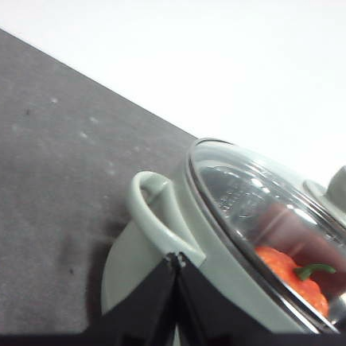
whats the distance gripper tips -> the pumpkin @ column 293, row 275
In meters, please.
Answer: About 0.201 m
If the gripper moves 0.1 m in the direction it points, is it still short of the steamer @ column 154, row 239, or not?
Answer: No
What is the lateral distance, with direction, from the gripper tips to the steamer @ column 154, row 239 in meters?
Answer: 0.011 m to the left
